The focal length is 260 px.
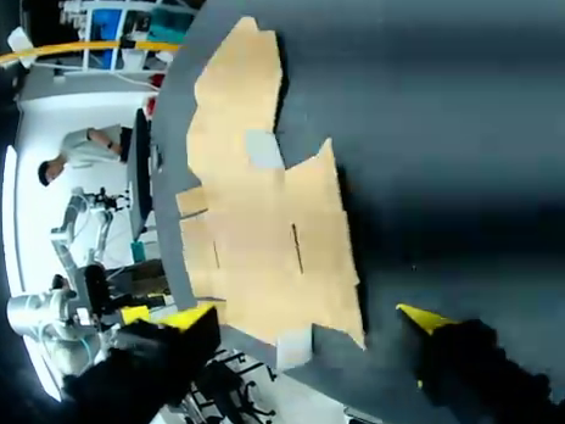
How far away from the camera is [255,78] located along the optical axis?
0.248 metres

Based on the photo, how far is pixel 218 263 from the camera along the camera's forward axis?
14.50 inches

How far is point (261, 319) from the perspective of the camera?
0.288 metres

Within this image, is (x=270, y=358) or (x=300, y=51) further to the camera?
(x=270, y=358)

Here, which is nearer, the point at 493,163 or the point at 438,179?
the point at 493,163

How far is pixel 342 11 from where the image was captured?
0.503ft

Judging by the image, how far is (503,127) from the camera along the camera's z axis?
0.087 meters

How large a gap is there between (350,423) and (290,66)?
1.129 meters

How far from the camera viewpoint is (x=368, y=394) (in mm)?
171

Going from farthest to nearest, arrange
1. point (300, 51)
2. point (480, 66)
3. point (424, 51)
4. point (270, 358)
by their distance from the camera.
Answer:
point (270, 358) → point (300, 51) → point (424, 51) → point (480, 66)

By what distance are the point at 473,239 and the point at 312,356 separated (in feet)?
0.617

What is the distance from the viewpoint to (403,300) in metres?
0.145

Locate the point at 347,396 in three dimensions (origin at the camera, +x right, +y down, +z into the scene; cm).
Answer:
(5.8, 17.7, 19.1)

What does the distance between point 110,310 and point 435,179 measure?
1.521 feet

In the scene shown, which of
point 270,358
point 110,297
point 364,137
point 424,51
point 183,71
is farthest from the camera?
point 183,71

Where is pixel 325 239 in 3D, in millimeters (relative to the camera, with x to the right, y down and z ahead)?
(33, 21, 192)

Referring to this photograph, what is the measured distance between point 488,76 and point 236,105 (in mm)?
261

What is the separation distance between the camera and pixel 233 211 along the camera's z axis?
312 millimetres

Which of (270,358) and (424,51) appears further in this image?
(270,358)

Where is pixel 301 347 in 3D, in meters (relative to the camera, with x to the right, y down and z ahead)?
(0.015, 0.121, 0.205)

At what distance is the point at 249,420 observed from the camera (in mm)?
2182

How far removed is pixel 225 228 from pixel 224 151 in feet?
0.331

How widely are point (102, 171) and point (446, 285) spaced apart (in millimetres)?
3495
